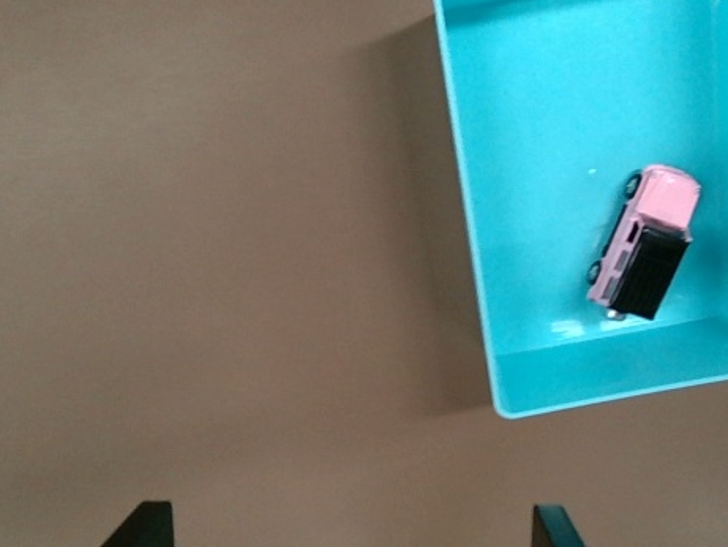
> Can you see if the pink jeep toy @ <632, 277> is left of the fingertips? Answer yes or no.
No
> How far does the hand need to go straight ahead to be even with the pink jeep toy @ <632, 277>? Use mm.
334 mm
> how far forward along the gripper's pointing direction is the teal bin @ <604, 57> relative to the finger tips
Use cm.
35.2 cm
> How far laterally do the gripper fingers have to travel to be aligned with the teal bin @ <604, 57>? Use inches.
7.1 in to the right
